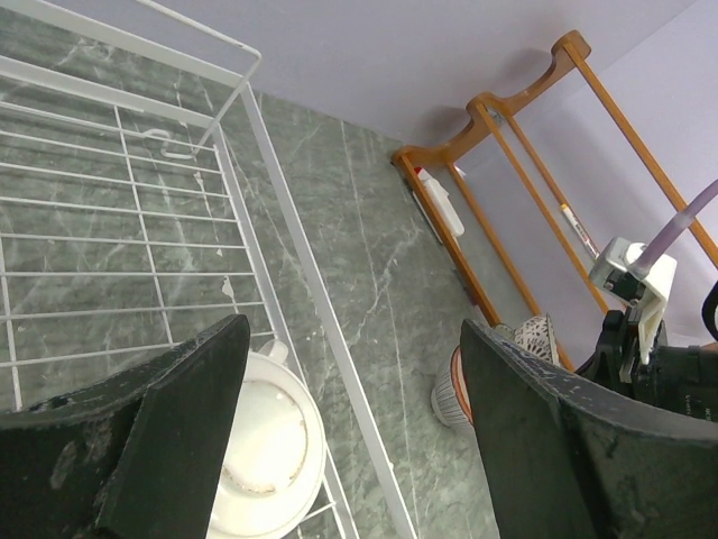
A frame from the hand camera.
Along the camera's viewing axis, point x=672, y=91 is 27.5 inches out.
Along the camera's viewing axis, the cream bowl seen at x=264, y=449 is 9.3 inches out.
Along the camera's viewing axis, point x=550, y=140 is 32.4 inches out.
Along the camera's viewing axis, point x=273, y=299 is 13.9 inches out.
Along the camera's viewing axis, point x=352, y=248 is 21.6 inches out.
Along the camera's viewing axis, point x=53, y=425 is 2.4 inches out.
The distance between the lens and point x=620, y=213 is 29.4 inches.
